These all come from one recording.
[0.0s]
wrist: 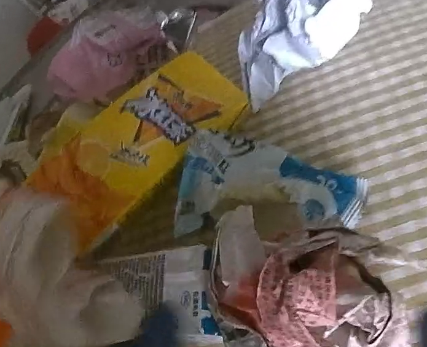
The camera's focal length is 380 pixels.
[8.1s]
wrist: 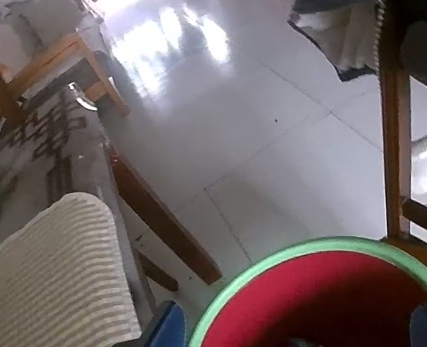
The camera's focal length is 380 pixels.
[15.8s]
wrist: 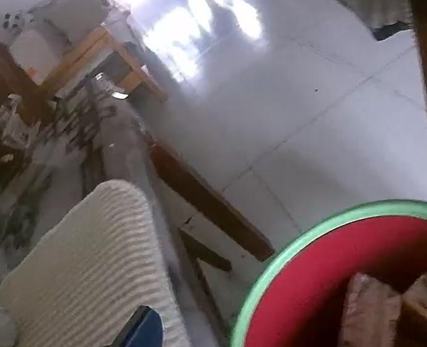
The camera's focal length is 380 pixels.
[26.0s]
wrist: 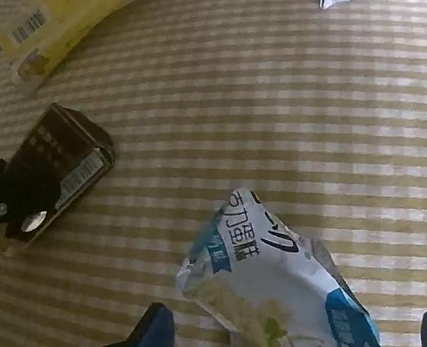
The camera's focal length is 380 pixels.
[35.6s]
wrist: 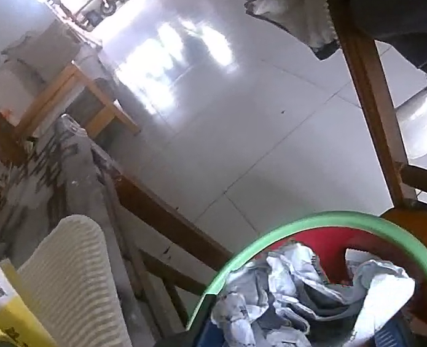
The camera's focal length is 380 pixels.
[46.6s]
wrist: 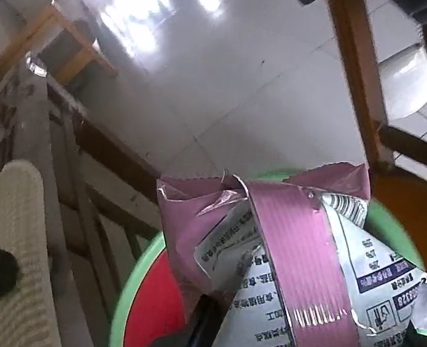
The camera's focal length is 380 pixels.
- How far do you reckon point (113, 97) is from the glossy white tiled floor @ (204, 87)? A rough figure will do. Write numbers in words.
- Sixty-four centimetres
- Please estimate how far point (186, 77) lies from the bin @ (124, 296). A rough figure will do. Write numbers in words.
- One hundred fifty centimetres
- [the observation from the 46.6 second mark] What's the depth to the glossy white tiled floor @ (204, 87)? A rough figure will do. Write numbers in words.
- One hundred fifty-nine centimetres
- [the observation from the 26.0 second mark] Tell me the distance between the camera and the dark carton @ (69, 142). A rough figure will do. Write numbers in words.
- Nineteen centimetres
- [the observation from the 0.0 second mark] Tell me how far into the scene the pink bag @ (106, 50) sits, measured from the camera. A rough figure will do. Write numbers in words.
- Twenty-seven centimetres
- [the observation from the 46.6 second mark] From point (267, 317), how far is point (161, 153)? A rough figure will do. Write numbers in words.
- One hundred forty-three centimetres
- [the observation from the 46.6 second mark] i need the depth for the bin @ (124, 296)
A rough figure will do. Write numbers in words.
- Thirty centimetres
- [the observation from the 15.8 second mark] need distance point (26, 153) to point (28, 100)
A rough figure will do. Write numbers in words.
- Eleven centimetres
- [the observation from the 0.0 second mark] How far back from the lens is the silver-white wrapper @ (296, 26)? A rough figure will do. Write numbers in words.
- Twenty centimetres
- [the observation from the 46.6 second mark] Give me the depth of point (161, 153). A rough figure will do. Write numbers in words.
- One hundred forty-nine centimetres
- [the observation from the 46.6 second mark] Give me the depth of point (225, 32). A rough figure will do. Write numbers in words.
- One hundred seventy-six centimetres
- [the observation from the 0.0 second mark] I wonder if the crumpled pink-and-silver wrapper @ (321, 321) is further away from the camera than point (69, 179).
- Nope
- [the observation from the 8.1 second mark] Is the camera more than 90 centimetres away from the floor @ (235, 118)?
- Yep
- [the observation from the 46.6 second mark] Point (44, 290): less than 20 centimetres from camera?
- Nope
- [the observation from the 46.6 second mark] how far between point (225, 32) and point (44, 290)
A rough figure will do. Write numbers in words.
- One hundred sixty-nine centimetres
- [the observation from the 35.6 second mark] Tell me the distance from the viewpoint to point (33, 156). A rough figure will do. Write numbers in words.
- Seventy-three centimetres
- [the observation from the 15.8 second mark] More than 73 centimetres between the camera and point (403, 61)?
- Yep
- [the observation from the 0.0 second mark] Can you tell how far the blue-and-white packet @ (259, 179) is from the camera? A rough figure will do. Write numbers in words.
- Eighteen centimetres
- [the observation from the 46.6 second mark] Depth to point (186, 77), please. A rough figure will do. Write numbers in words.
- One hundred seventy centimetres
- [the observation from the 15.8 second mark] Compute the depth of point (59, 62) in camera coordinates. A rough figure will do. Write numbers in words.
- Two hundred three centimetres
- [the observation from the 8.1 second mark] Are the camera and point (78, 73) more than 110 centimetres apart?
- Yep
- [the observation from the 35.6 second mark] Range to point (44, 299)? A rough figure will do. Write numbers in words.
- Forty centimetres
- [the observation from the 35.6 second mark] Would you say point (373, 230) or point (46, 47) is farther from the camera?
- Point (46, 47)
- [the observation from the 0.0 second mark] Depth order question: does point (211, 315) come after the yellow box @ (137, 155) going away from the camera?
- Nope
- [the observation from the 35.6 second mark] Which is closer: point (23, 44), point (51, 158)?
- Point (51, 158)
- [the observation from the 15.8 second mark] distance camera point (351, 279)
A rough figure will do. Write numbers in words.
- Thirty-seven centimetres
